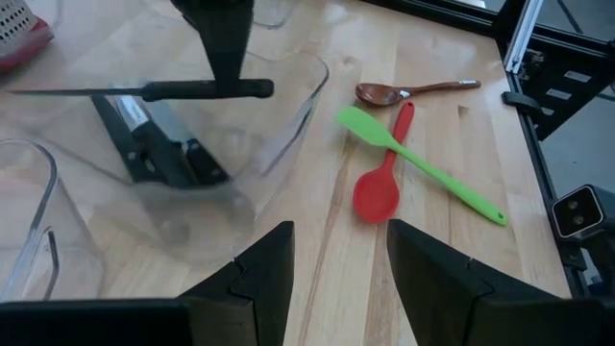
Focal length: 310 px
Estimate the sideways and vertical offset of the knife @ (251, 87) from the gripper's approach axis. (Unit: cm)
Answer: 5.4 to the left, 3.8 up
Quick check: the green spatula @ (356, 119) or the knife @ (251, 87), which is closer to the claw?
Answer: knife
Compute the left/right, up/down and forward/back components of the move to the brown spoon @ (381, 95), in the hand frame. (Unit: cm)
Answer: 7.5 to the right, 1.8 up, 29.4 forward
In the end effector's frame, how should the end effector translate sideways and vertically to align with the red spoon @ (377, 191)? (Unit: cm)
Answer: 5.0 to the right, 5.5 down
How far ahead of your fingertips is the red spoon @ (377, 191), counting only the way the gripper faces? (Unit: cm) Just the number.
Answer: 16.5
